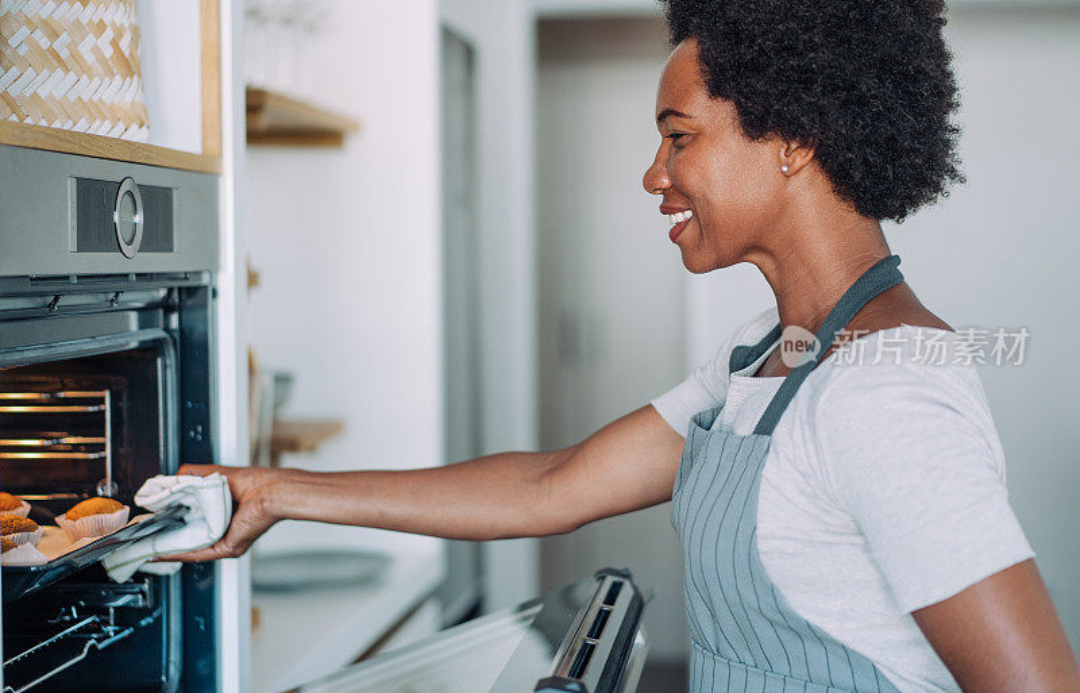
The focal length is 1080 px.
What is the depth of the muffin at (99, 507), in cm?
106.3
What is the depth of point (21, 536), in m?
0.942
